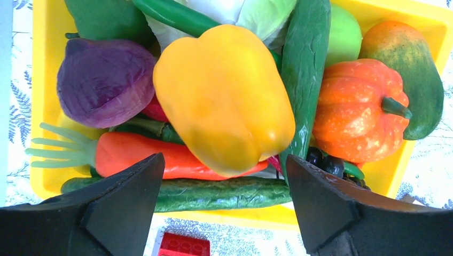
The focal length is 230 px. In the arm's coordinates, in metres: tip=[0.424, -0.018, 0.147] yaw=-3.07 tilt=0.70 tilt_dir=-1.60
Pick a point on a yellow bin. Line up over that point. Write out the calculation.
Yellow bin: pixel (430, 18)
Spot straight below the gripper: (224, 159)
Gap right in the image ≈ 0.193 m
Gap up in the image ≈ 0.110 m
Image right, in the arm's axes = (cos(yaw), sin(yaw)) = (cos(-3.07), sin(-3.07)) = (-0.997, -0.072)
Image up, in the arm's axes = (-sin(yaw), cos(yaw)) = (0.072, -0.997)
Move = gap right * image right + gap up * image up = 0.193 * (-0.997, -0.072) + 0.110 * (0.072, -0.997) = (-0.185, -0.124) m
Goal = tip + move = (0.424, -0.018) + (-0.185, -0.124) = (0.239, -0.142) m
Length of the move = sqrt((-0.185)^2 + (-0.124)^2) = 0.223 m
Lined up before moving (within 0.02 m)? 0.223 >= 0.02, so no
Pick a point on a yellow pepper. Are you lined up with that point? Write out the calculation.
Yellow pepper: pixel (220, 92)
Spot straight below the gripper: (224, 159)
Gap right in the image ≈ -0.004 m
Gap up in the image ≈ 0.044 m
Image right, in the arm's axes = (cos(yaw), sin(yaw)) = (cos(-3.07), sin(-3.07)) = (-0.997, -0.072)
Image up, in the arm's axes = (-sin(yaw), cos(yaw)) = (0.072, -0.997)
Move = gap right * image right + gap up * image up = -0.004 * (-0.997, -0.072) + 0.044 * (0.072, -0.997) = (0.007, -0.044) m
Goal = tip + move = (0.424, -0.018) + (0.007, -0.044) = (0.431, -0.062) m
Length of the move = sqrt(0.007^2 + (-0.044)^2) = 0.045 m
Lined up (within 0.02 m)? 0.045 >= 0.02, so no
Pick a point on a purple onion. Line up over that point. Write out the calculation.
Purple onion: pixel (104, 84)
Spot straight below the gripper: (224, 159)
Gap right in the image ≈ -0.078 m
Gap up in the image ≈ 0.049 m
Image right, in the arm's axes = (cos(yaw), sin(yaw)) = (cos(-3.07), sin(-3.07)) = (-0.997, -0.072)
Image up, in the arm's axes = (-sin(yaw), cos(yaw)) = (0.072, -0.997)
Move = gap right * image right + gap up * image up = -0.078 * (-0.997, -0.072) + 0.049 * (0.072, -0.997) = (0.081, -0.043) m
Goal = tip + move = (0.424, -0.018) + (0.081, -0.043) = (0.505, -0.061) m
Length of the move = sqrt(0.081^2 + (-0.043)^2) = 0.092 m
Lined up before moving (within 0.02 m)? 0.092 >= 0.02, so no
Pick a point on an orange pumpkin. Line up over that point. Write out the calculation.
Orange pumpkin: pixel (364, 114)
Spot straight below the gripper: (224, 159)
Gap right in the image ≈ 0.092 m
Gap up in the image ≈ 0.029 m
Image right, in the arm's axes = (cos(yaw), sin(yaw)) = (cos(-3.07), sin(-3.07)) = (-0.997, -0.072)
Image up, in the arm's axes = (-sin(yaw), cos(yaw)) = (0.072, -0.997)
Move = gap right * image right + gap up * image up = 0.092 * (-0.997, -0.072) + 0.029 * (0.072, -0.997) = (-0.090, -0.036) m
Goal = tip + move = (0.424, -0.018) + (-0.090, -0.036) = (0.334, -0.054) m
Length of the move = sqrt((-0.090)^2 + (-0.036)^2) = 0.097 m
Lined up before moving (within 0.02 m)? 0.097 >= 0.02, so no
